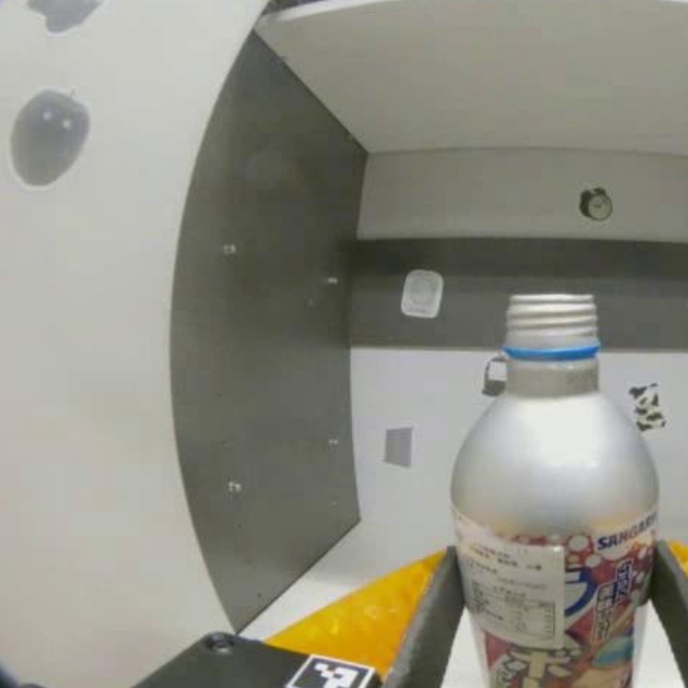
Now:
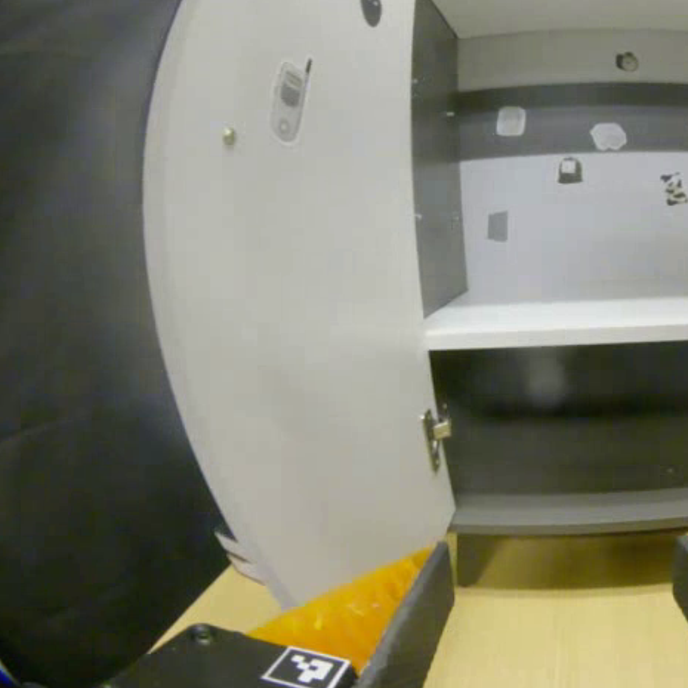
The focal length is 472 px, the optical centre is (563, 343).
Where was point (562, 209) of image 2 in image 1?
[488, 430]
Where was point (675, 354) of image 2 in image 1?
hidden
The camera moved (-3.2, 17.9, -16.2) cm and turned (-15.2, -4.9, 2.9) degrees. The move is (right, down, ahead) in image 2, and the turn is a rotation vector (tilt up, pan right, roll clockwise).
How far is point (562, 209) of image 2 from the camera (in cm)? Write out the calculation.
Same point in image 1: (488, 430)
Lens distortion: too large to triangulate
Depth ≈ 60.4 cm
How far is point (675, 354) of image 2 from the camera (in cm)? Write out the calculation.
Same point in image 1: hidden, so can't triangulate
Depth ≈ 60.6 cm
